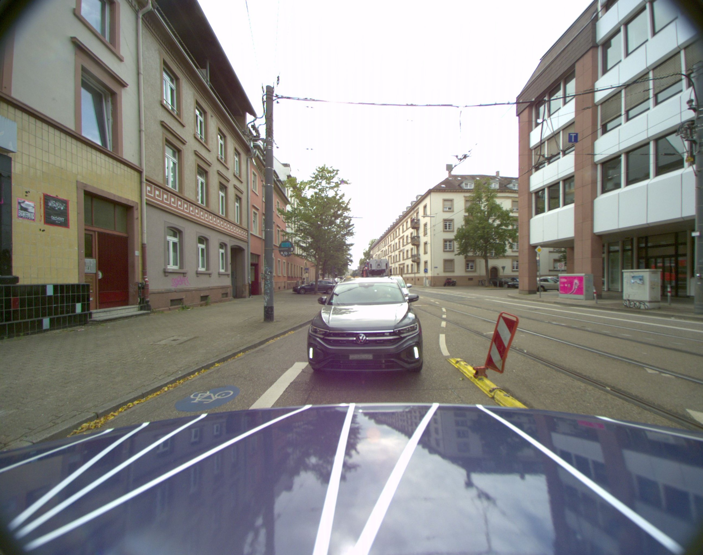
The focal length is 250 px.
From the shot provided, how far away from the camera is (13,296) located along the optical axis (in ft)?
17.2

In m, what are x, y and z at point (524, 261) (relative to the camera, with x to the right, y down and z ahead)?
(13.65, -1.53, 19.58)

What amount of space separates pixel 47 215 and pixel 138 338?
3.60 meters

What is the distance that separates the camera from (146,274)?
896 cm

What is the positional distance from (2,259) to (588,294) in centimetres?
2255

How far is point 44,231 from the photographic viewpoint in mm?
5883

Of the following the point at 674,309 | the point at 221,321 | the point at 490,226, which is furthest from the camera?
the point at 490,226

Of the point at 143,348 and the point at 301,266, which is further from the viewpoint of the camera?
the point at 301,266

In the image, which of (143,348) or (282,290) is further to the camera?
(282,290)

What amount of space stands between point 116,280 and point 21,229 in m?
2.77

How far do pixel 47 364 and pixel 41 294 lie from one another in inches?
102

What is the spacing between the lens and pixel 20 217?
5.42 m

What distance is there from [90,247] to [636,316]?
19.7 m

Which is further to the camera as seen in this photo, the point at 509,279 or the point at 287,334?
the point at 509,279

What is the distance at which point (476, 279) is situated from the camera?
3899 cm

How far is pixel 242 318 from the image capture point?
9877mm

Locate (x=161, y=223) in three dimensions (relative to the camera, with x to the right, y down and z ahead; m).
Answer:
(-7.52, -2.24, 9.72)

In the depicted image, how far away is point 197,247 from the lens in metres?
12.3

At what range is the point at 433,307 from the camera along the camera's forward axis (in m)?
12.8

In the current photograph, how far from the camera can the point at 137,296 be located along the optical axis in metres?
8.39

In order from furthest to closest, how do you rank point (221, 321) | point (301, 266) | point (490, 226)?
point (301, 266) → point (490, 226) → point (221, 321)

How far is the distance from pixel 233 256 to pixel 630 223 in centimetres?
2362

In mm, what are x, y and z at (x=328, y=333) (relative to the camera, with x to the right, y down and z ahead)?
(-353, 757, 3504)
